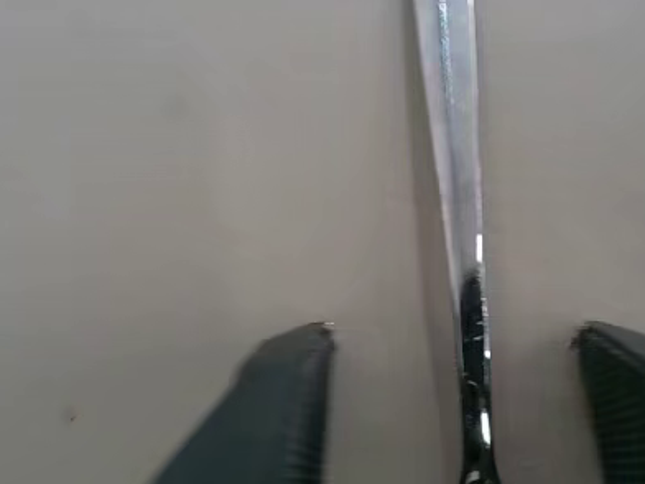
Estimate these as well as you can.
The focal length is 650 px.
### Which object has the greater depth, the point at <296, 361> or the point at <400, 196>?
The point at <400, 196>

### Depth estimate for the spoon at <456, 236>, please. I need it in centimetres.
10.3cm

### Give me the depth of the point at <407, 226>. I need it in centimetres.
10.5cm

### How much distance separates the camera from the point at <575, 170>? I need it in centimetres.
10.3cm

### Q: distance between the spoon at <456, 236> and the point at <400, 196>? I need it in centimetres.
1.1cm

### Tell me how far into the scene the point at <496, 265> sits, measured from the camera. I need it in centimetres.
10.2cm

